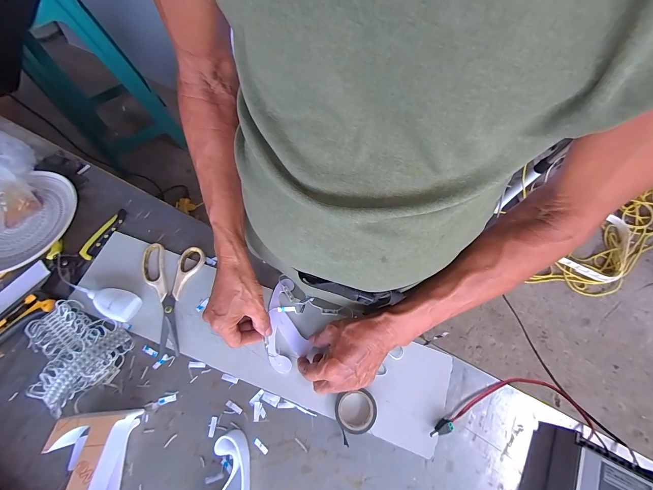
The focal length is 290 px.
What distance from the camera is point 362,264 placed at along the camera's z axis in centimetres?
27.5

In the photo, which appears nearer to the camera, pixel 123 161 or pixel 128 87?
pixel 128 87

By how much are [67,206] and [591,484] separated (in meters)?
0.87

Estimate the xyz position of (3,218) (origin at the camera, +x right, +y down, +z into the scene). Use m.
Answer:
(-0.529, -0.044, 0.476)

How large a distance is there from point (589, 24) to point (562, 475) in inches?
19.01

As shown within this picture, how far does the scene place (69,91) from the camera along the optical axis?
1260 mm

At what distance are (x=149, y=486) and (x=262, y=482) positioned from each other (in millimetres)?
151

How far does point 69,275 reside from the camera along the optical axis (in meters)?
0.50

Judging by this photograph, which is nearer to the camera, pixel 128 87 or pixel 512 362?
pixel 512 362

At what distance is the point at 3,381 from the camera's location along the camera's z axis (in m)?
0.44

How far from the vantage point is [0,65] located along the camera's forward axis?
874mm

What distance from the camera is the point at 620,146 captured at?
0.653ft

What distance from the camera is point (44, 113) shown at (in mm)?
1040

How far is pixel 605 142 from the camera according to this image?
8.15 inches

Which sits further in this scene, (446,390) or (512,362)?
(512,362)

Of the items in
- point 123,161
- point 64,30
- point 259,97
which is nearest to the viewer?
point 259,97

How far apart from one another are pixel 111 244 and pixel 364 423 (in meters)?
0.51

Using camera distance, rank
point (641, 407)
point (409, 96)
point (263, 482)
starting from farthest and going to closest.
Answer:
point (641, 407), point (263, 482), point (409, 96)

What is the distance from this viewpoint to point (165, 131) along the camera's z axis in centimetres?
154.2

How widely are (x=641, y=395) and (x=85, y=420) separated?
5.500 feet

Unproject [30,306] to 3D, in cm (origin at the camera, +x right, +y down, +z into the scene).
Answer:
(-46.5, 9.6, 45.7)

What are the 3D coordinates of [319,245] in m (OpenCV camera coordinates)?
(-0.006, 0.000, 0.275)

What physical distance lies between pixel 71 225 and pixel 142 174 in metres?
1.08
